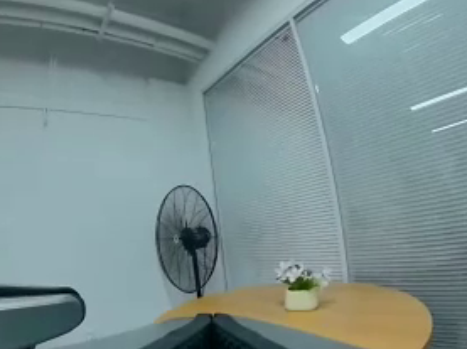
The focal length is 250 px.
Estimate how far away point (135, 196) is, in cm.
200.1
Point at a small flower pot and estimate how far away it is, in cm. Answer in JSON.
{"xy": [299, 300], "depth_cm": 87.3}
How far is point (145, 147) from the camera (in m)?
2.142
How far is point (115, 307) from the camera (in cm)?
174.1
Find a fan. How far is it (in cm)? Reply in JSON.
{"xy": [186, 241], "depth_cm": 179.4}
